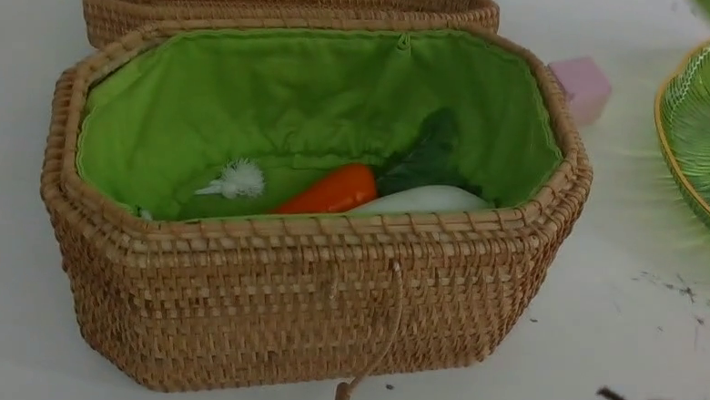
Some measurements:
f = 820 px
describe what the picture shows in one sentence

An open wicker basket with a green fabric lining sits on a pale surface, holding an orange carrot-like item, a smooth white item and a small white tufted item, with a pink block and part of a green bowl-like object to the right.

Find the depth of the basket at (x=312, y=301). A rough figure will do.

15 in

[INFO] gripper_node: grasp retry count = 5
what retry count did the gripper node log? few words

5 grasp retries

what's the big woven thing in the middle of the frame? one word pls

Basket

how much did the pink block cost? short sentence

I can't tell its price from a photo.

